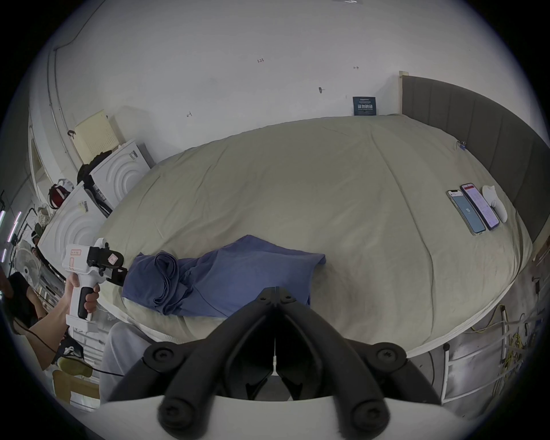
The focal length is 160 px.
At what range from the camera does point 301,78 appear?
771 mm

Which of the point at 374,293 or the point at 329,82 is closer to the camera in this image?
the point at 374,293

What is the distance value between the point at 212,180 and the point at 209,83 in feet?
2.916

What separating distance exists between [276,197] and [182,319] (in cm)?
32.0

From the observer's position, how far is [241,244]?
0.970 feet

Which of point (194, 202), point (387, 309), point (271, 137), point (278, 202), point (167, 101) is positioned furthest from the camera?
point (167, 101)

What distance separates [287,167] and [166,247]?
15.83 inches

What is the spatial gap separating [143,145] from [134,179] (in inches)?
16.35

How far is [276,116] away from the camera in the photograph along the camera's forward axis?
0.980 metres

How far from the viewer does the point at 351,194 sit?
33.3 centimetres

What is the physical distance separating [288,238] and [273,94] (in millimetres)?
1039

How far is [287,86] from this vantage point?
32.26 inches

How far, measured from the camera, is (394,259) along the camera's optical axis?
21.4 centimetres

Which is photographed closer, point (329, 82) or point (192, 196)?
point (192, 196)

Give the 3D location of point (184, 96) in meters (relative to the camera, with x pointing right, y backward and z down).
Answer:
(-0.680, -0.856, -0.926)

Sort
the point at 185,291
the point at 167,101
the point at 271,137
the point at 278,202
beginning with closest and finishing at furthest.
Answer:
the point at 185,291 → the point at 278,202 → the point at 271,137 → the point at 167,101

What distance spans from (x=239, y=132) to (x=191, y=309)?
46.64 inches

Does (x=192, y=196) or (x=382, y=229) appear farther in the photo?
(x=192, y=196)

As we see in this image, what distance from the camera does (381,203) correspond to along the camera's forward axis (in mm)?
295

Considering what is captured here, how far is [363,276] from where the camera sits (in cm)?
21.4

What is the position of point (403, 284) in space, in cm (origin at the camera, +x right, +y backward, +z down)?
(19.4, -18.4, 9.7)

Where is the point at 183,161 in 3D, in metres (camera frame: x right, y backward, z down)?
(-0.555, -0.841, -0.352)

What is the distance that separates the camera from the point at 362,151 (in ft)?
1.470
